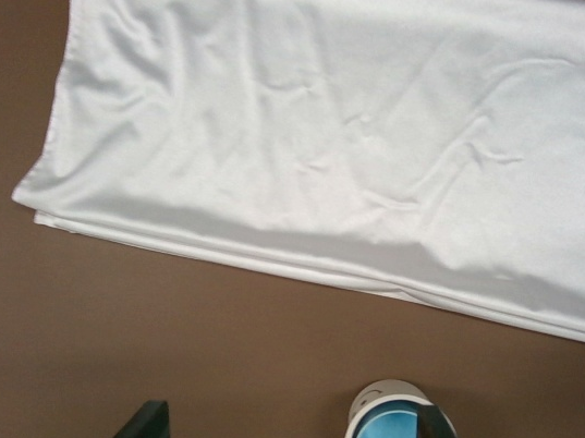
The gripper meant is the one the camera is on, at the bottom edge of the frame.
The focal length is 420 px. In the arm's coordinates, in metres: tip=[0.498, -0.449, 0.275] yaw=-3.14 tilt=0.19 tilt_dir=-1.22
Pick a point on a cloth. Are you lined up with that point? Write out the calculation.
Cloth: at (455, 155)
Spot straight below the gripper: (329, 346)
Gap right in the image: about 0.138 m
Gap up in the image: about 0.198 m
Image right, in the arm's axes = (cos(yaw), sin(yaw)) = (cos(-3.14), sin(-3.14)) = (-1.000, -0.002)
Image up, in the arm's axes = (-sin(yaw), cos(yaw)) = (0.002, -1.000)
Move = gap right * image right + gap up * image up = 0.138 * (-1.000, -0.002) + 0.198 * (0.002, -1.000) = (-0.138, -0.198) m
Target = tip + move = (0.498, -0.449) + (-0.138, -0.198) = (0.360, -0.647) m
Length of the move = sqrt((-0.138)^2 + (-0.198)^2) = 0.241 m
Lined up (within 0.02 m)? 0.241 >= 0.02, so no
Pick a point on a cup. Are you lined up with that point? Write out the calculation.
Cup: at (380, 433)
Spot straight below the gripper: (329, 346)
Gap right in the image: about 0.047 m
Gap up in the image: about -0.065 m
Image right, in the arm's axes = (cos(yaw), sin(yaw)) = (cos(-3.14), sin(-3.14)) = (-1.000, -0.002)
Image up, in the arm's axes = (-sin(yaw), cos(yaw)) = (0.002, -1.000)
Move = gap right * image right + gap up * image up = 0.047 * (-1.000, -0.002) + (-0.065) * (0.002, -1.000) = (-0.047, 0.065) m
Target = tip + move = (0.498, -0.449) + (-0.047, 0.065) = (0.451, -0.384) m
Length of the move = sqrt((-0.047)^2 + 0.065^2) = 0.080 m
Lined up (within 0.02 m)? 0.080 >= 0.02, so no
